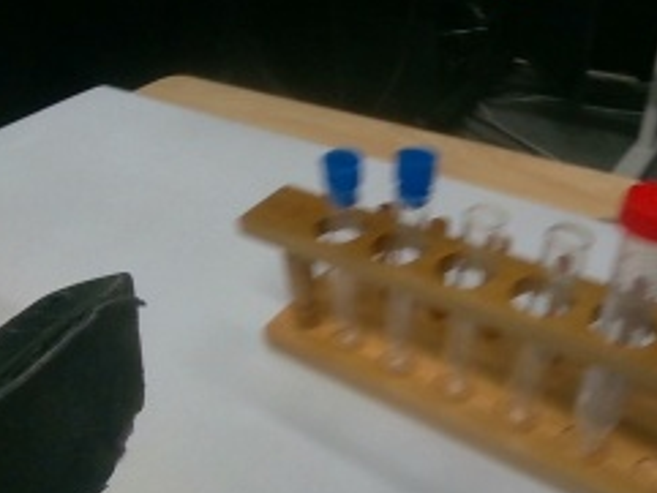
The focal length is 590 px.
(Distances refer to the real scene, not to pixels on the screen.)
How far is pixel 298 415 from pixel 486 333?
0.10 meters

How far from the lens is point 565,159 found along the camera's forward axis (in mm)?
1654

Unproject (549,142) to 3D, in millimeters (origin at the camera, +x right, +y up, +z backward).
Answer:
(663, 310, -1738)

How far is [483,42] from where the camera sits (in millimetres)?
1899

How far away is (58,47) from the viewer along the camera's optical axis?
1.22m

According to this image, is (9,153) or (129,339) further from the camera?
(9,153)

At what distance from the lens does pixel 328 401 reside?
28.9 cm

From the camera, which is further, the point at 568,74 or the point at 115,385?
the point at 568,74

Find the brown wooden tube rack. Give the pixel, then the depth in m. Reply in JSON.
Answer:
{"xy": [527, 374], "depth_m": 0.235}

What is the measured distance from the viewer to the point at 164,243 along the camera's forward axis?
413mm

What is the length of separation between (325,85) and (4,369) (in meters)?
1.70

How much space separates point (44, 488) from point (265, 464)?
0.21 meters

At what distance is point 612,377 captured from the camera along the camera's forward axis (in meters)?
0.20

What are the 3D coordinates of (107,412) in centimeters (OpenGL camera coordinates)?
(-2.9, -2.2, -8.0)

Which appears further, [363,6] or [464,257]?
[363,6]

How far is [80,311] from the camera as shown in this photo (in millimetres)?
76

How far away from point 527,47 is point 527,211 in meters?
1.81

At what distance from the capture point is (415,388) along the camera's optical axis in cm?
27.0
